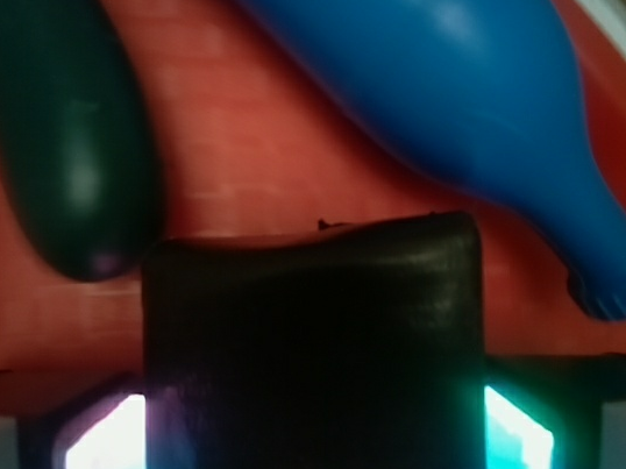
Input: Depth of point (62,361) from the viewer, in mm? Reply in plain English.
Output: In this image, the depth of point (62,361) is roughly 74 mm.
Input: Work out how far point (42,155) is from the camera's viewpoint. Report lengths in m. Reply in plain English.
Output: Measured from the camera, point (42,155) is 0.061 m away.
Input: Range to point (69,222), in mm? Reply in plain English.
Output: Point (69,222) has a depth from the camera of 63 mm.
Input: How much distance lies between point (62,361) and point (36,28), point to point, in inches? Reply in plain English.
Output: Going straight from point (62,361) to point (36,28) covers 2.5 in.
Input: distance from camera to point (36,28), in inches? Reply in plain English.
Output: Point (36,28) lies at roughly 2.4 in from the camera.
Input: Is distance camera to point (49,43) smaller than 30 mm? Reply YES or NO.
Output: NO.
